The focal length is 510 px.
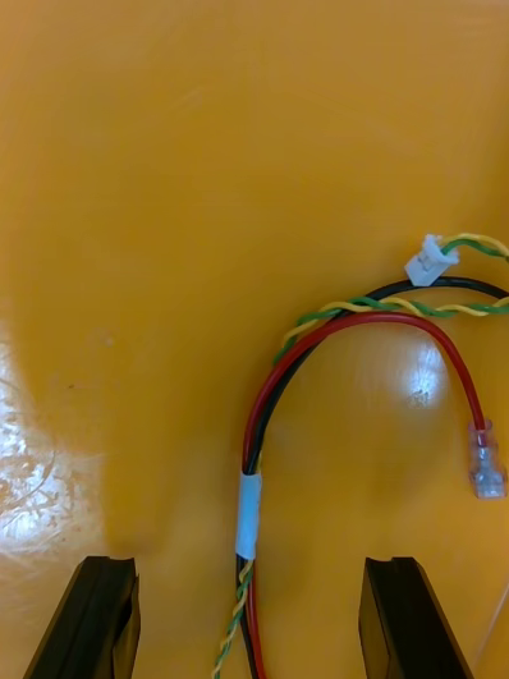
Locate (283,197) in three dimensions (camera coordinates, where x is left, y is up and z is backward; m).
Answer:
(-0.005, 0.024, -0.084)

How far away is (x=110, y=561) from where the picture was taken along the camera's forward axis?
0.330 ft

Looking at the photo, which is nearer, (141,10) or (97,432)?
(141,10)

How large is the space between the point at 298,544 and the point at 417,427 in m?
0.04

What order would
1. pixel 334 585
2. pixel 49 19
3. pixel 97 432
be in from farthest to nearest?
pixel 334 585, pixel 97 432, pixel 49 19

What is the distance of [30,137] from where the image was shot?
75 millimetres

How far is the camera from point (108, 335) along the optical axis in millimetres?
90

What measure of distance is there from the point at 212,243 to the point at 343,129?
2.8cm

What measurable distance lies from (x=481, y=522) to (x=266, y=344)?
0.251 ft

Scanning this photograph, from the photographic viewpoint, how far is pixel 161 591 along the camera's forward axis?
12.0cm

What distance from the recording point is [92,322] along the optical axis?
0.09 metres

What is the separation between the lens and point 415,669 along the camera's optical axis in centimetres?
7.7

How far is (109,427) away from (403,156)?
0.240 feet

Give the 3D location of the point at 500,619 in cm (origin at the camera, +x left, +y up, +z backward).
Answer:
(-7.0, -7.9, -14.4)

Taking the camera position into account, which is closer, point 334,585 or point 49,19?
point 49,19

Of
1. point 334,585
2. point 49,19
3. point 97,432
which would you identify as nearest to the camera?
point 49,19

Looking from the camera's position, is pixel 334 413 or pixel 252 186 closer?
pixel 252 186

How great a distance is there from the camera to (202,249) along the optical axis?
0.283 ft

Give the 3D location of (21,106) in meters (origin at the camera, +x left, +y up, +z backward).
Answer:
(0.034, 0.034, -0.073)

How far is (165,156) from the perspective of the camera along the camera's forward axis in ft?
0.26

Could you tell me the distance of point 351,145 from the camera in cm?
8.2

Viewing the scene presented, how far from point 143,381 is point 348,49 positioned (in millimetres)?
66

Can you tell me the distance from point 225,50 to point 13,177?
0.124 feet
